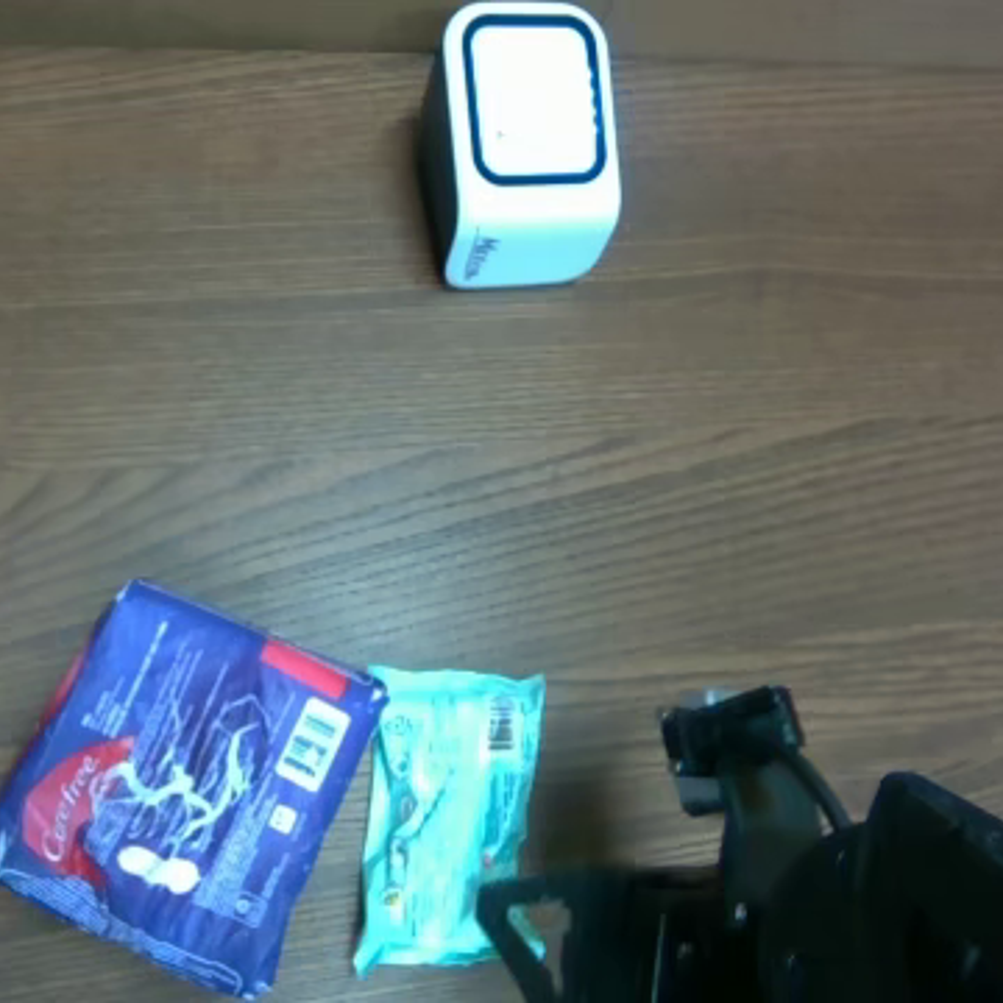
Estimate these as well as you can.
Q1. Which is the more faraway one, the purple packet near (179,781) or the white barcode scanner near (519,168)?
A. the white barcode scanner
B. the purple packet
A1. A.

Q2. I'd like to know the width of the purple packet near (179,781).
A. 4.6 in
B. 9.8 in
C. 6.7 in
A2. A.

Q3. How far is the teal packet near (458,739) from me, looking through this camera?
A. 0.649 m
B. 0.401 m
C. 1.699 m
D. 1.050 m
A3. B.

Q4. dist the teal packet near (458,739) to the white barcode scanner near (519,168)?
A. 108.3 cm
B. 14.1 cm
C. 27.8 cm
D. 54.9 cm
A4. C.

